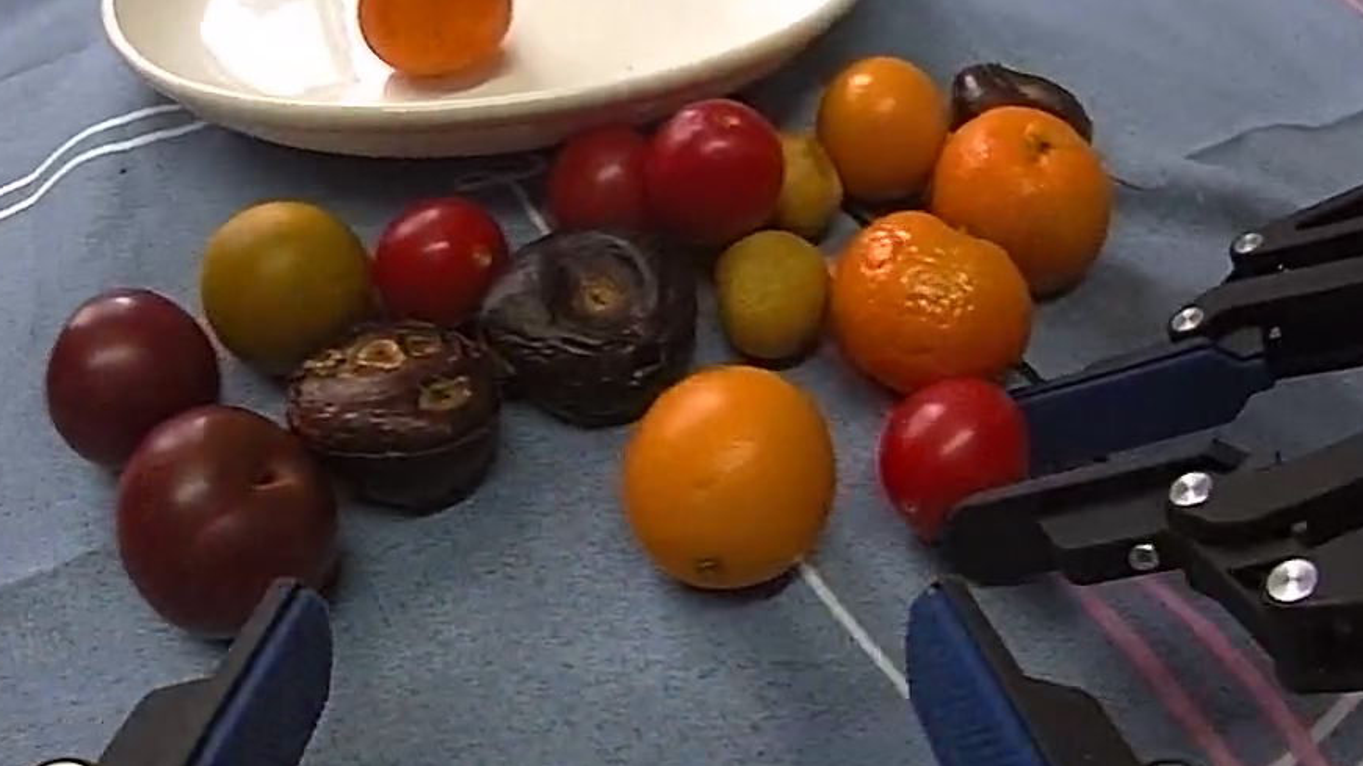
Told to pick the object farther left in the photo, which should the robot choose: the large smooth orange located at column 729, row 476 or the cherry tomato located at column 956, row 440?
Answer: the large smooth orange
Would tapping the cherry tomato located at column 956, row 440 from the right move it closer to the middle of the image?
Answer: yes
